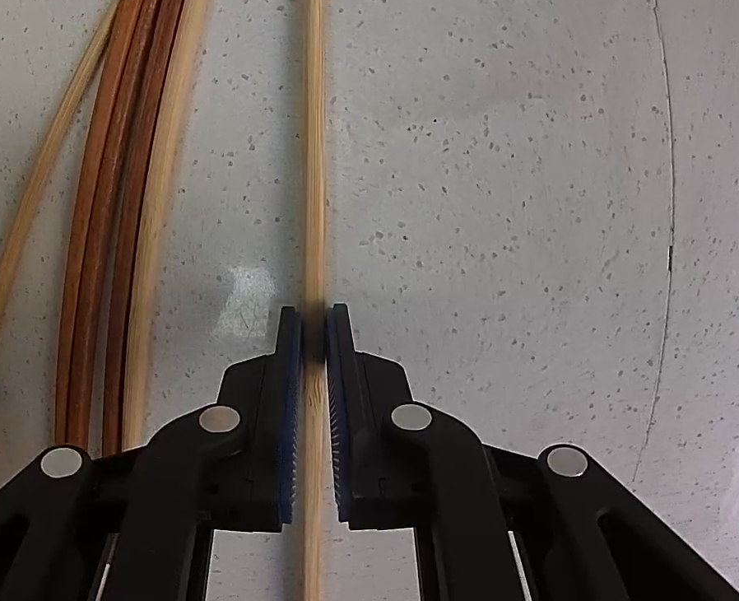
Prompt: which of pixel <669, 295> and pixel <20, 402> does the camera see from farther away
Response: Pixel <20, 402>.

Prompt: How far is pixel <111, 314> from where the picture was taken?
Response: Approx. 0.134 meters.

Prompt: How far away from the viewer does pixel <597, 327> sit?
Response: Approx. 0.131 meters.

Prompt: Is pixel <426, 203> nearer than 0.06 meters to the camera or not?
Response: No.

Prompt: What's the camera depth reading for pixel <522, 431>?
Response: Approx. 0.138 meters.

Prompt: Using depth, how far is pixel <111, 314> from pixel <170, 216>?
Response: Approx. 0.035 meters.

